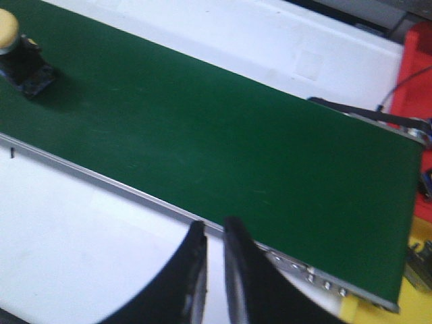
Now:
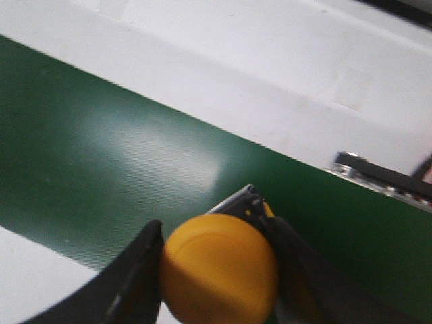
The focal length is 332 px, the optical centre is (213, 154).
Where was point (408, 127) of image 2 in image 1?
[353, 92]
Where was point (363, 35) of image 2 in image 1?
[311, 29]
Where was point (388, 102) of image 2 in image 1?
[336, 75]
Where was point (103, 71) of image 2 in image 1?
hidden
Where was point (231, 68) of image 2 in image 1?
[211, 48]
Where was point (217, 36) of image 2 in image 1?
[198, 25]
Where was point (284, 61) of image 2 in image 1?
[253, 44]
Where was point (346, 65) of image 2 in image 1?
[301, 49]
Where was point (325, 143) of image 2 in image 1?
hidden
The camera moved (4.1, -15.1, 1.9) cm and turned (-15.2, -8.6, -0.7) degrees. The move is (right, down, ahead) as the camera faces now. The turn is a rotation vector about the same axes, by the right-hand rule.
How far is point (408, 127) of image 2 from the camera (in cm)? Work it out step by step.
Match in image 1: (353, 92)
Lens distortion: small
With the camera's turn undone = (353, 92) rotated by (15.2, 8.6, 0.7) degrees = (435, -14)
Parallax in y = -14 − 127 = -141 px
Pixels from centre = -14 − 154 = -168 px
Depth = (focal length × move down − pixels from centre × move ahead) ÷ parallax = (332 × (-15.1) − (-168) × 1.9) ÷ (-141) = (-5013.2 − (-319.2)) ÷ (-141) = -4694 ÷ (-141) = 33.3 cm
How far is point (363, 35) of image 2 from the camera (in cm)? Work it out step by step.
Match in image 1: (311, 29)
Lens distortion: small
With the camera's turn undone = (311, 29) rotated by (15.2, 8.6, 0.7) degrees = (392, -97)
Parallax in y = -97 − 35 = -132 px
Pixels from centre = -97 − 154 = -251 px
Depth = (focal length × move down − pixels from centre × move ahead) ÷ parallax = (332 × (-15.1) − (-251) × 1.9) ÷ (-132) = (-5013.2 − (-476.9)) ÷ (-132) = -4536.3 ÷ (-132) = 34.4 cm
